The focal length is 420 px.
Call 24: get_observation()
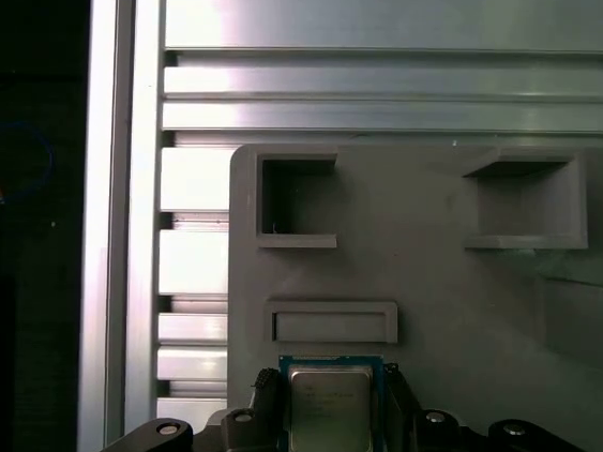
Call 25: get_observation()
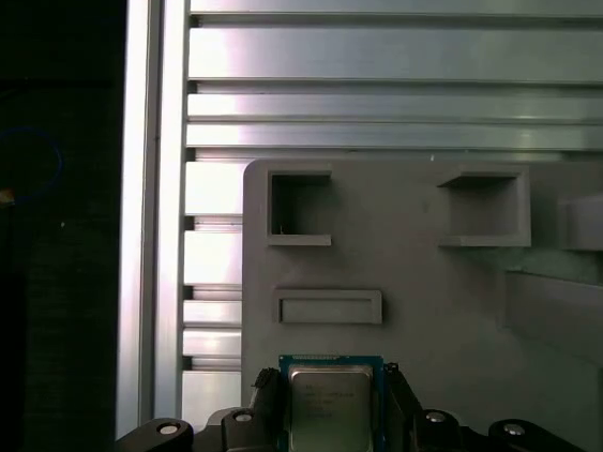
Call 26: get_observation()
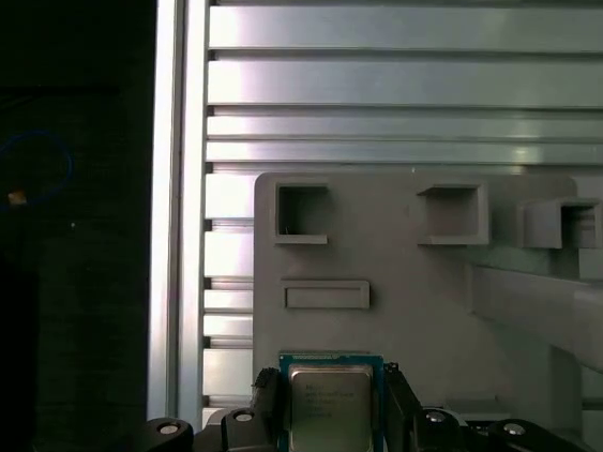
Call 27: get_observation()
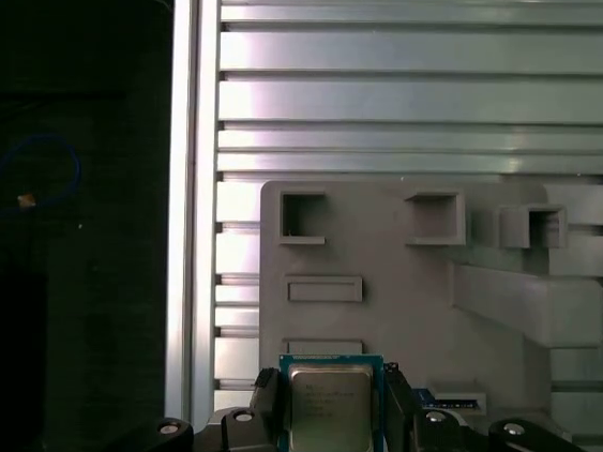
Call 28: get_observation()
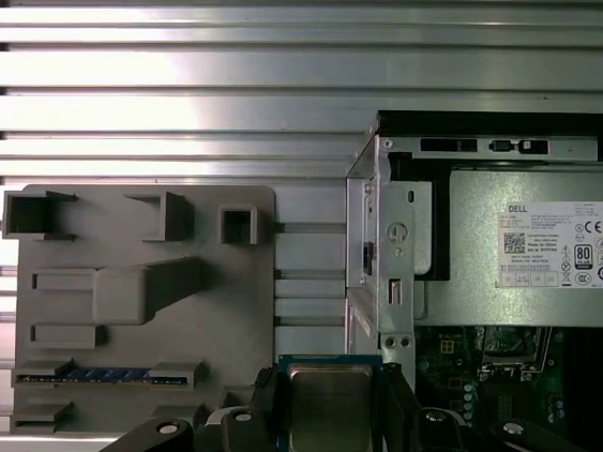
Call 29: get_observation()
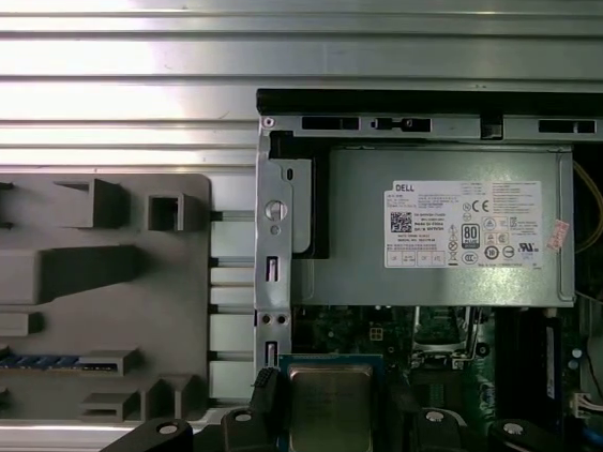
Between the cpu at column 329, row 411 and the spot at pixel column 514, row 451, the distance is 6 cm.
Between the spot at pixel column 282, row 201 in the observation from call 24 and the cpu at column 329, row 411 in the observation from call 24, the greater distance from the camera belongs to the spot at pixel column 282, row 201 in the observation from call 24.
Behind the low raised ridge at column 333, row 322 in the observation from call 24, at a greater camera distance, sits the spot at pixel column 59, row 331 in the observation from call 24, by 87 cm.
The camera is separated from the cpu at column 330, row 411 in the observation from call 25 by 14 cm.
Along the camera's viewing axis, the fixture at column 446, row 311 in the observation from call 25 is 23 cm out.
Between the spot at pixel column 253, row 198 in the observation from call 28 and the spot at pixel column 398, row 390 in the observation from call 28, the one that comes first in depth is the spot at pixel column 398, row 390 in the observation from call 28.
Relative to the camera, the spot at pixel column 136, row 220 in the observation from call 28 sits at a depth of 36 cm.
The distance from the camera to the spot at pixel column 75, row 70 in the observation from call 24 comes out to 108 cm.
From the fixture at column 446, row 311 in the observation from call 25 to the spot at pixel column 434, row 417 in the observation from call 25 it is 13 cm.
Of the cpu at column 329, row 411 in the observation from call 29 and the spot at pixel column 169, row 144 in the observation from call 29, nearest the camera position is the cpu at column 329, row 411 in the observation from call 29.
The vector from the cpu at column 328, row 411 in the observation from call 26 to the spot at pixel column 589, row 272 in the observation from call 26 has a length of 24 cm.
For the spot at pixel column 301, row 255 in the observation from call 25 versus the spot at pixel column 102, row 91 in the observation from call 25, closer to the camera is the spot at pixel column 301, row 255 in the observation from call 25.
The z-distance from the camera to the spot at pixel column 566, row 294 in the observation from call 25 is 17 cm.
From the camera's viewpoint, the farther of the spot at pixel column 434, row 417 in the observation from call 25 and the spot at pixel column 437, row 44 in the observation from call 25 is the spot at pixel column 437, row 44 in the observation from call 25.
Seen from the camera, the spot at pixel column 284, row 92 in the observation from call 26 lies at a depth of 29 cm.
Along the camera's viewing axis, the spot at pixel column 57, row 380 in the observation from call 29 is 36 cm out.
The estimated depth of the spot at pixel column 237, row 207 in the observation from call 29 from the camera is 37 cm.
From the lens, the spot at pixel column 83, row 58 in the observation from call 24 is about 108 cm away.
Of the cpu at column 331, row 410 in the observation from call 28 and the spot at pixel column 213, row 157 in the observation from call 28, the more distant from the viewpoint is the spot at pixel column 213, row 157 in the observation from call 28.
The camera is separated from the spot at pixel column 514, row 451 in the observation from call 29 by 10 cm.
